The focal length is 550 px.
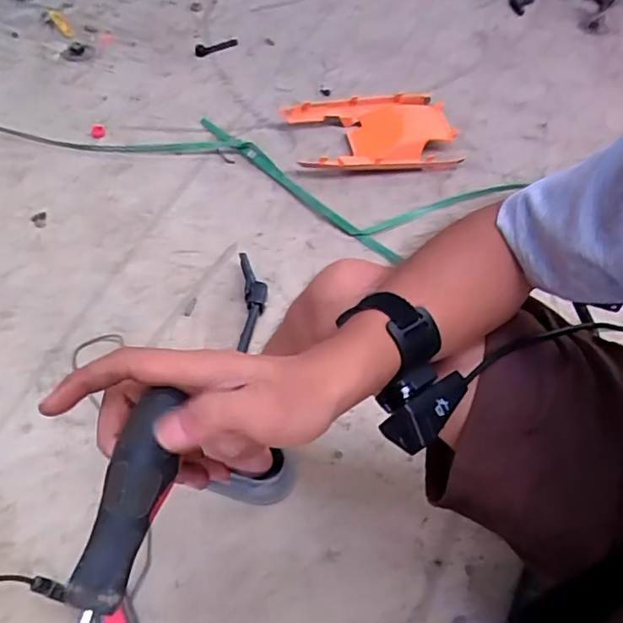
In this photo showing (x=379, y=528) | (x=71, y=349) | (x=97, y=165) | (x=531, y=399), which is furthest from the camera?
(x=97, y=165)

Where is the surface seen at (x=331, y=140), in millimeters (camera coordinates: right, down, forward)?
(50, -430, 1387)

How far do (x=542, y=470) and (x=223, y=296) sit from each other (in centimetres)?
68.5

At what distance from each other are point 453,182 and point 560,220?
0.92 m

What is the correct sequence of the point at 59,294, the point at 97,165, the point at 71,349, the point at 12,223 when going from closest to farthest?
the point at 71,349, the point at 59,294, the point at 12,223, the point at 97,165

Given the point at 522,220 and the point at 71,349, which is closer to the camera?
the point at 522,220

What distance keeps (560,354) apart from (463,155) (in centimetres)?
94.9

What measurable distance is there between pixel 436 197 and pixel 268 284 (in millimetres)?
445

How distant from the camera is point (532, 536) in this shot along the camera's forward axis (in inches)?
18.67

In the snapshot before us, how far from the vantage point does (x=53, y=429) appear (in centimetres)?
85.7

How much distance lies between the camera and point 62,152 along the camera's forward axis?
1.32 m

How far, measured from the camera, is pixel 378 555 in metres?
0.75

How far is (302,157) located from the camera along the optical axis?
53.53 inches

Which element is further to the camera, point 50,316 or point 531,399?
point 50,316

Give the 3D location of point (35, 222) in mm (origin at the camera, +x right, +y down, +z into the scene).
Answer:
(-577, -187, 1154)

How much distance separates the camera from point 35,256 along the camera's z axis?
42.85 inches

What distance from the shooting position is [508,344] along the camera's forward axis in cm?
44.0

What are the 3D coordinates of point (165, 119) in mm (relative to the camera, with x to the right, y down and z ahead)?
(-375, -492, 1411)

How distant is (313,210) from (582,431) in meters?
0.84

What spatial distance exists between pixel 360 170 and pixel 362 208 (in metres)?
0.10

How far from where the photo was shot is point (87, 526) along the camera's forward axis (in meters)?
0.76

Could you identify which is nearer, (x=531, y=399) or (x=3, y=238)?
(x=531, y=399)

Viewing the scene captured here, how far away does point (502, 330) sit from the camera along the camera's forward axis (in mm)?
439
